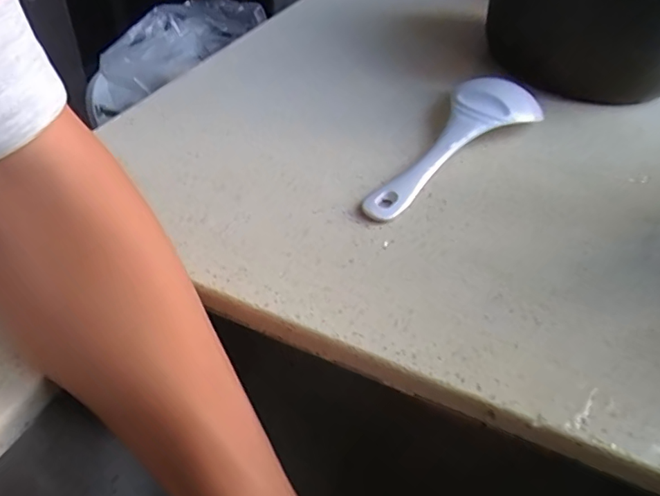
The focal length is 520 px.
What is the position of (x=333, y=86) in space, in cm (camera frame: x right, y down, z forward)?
(0.4, -21.4, 69.2)

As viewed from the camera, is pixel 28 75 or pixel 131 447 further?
pixel 131 447

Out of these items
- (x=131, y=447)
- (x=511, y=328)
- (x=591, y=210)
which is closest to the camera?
(x=131, y=447)

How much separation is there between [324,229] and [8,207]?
168 mm

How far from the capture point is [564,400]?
0.244 metres

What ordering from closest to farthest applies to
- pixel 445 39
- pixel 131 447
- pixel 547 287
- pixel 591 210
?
pixel 131 447, pixel 547 287, pixel 591 210, pixel 445 39

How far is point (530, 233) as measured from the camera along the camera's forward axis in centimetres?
33.7

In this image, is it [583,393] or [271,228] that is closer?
[583,393]

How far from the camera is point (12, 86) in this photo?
187 millimetres

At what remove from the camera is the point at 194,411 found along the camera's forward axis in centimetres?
21.7

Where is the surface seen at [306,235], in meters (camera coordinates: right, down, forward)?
(-0.014, -0.007, 0.312)

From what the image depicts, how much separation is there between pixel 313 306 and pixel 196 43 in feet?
1.626

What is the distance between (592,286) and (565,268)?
18 millimetres

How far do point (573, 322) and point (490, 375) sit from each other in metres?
0.066

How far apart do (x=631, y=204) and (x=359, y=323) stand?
0.236 meters

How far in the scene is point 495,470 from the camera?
12.62 inches

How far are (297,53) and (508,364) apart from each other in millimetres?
579

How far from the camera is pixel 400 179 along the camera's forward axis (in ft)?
1.140

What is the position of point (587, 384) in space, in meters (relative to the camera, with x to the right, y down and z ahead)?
(0.124, 0.066, 0.252)

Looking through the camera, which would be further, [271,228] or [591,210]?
[591,210]

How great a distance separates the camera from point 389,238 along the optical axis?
0.317 metres

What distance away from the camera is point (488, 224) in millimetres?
339

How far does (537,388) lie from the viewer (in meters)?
0.248
